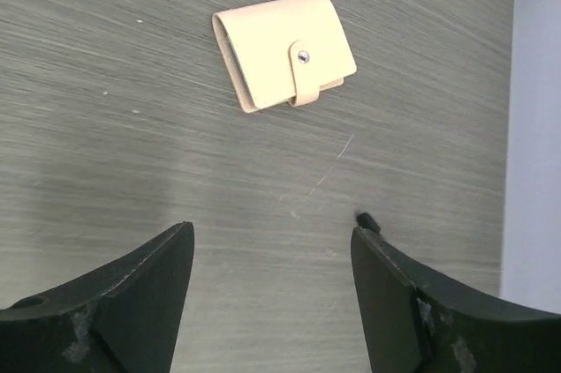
the card holder near column 285, row 50 left-right relation to gripper: Right
fingers to the card holder near column 285, row 50 forward along the gripper's pointing direction: 0.194 m
